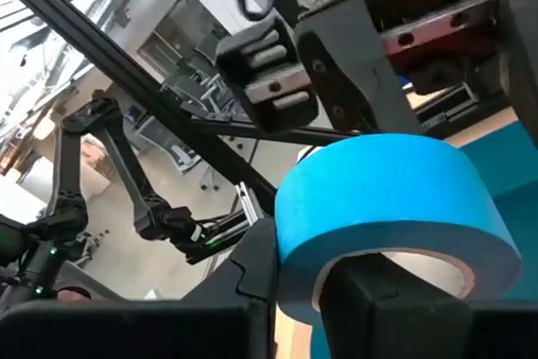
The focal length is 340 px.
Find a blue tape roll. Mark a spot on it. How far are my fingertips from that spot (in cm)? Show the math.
Where the fingertips would meet: at (293, 230), depth ≈ 10.9 cm
Blue tape roll: at (386, 192), depth ≈ 7.4 cm
Ahead = object depth - fingertip depth = 7.4 - 10.9 = -3.5 cm
Right of the fingertips ≈ 1.7 cm
Down from the fingertips ≈ -1.4 cm
Total distance = √(ahead² + right² + down²) = √((-3.5)² + 1.7² + (-1.4)²) = 4.1 cm
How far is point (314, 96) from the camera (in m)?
0.18
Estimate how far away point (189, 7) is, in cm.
445.3
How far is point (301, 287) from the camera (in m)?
0.09
